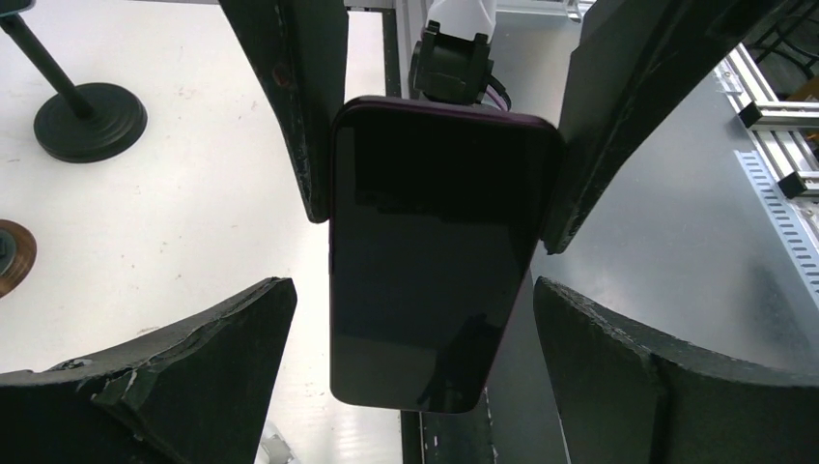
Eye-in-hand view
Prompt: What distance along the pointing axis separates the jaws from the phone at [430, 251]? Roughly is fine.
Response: around 8 mm

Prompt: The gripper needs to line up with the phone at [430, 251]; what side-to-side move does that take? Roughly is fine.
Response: right 7 mm

